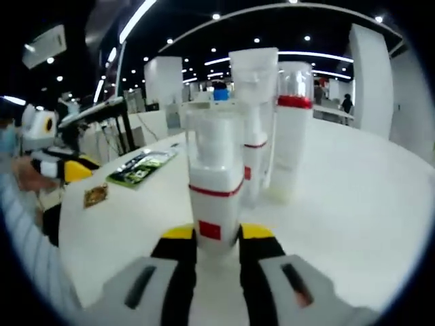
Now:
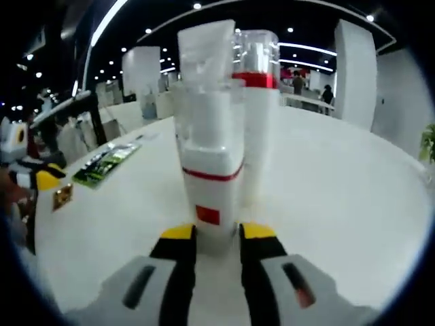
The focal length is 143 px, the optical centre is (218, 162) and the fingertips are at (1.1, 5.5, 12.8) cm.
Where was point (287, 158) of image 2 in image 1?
[314, 166]
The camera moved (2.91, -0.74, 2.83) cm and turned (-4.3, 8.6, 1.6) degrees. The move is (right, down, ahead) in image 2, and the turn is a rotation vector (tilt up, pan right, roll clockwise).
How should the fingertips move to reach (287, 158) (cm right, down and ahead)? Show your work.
Same point in image 1: (314, 166)
Lens distortion: too large to triangulate
Depth by eye ≈ 23.8 cm
Right of the camera ≈ 12.6 cm
Down from the camera ≈ -0.6 cm
Offset = (right, down, depth) − fingertips = (12.6, -0.6, 23.8) − (1.1, 5.5, 12.8) = (11.5, -6.1, 11.0) cm
Would the fingertips close on that exact spot? no
